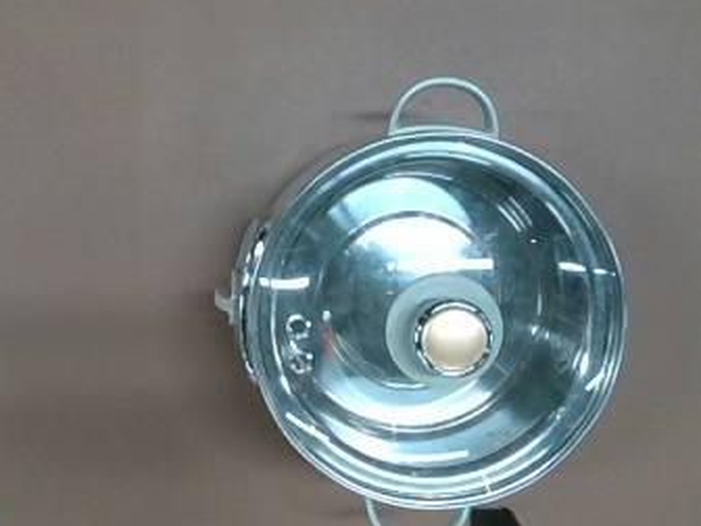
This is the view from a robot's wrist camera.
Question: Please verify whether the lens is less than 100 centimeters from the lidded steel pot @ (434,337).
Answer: yep

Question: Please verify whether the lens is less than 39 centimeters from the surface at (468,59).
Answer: nope

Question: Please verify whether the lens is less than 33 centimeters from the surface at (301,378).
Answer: nope

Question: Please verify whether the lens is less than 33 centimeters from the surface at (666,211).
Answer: nope

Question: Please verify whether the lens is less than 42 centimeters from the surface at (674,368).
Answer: nope

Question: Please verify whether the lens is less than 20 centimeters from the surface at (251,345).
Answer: nope

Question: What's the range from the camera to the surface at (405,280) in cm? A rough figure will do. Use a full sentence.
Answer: Seen from the camera, the surface at (405,280) lies at a depth of 62 centimeters.

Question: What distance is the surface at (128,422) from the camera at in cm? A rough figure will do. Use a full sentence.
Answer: Looking through the camera, the surface at (128,422) is about 64 centimeters away.

